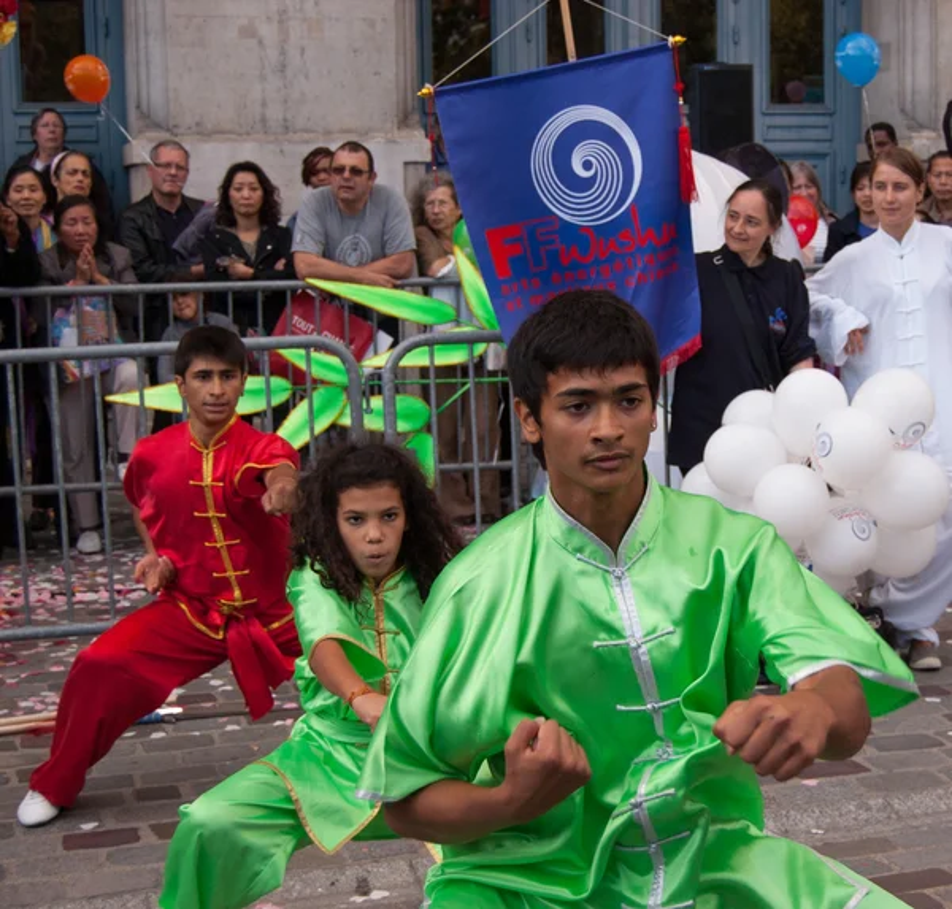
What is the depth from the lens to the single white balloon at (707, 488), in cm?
638.7
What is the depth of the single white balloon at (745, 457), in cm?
610.9
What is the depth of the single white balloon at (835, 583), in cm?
635.9
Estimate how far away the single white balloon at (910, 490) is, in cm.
608.6
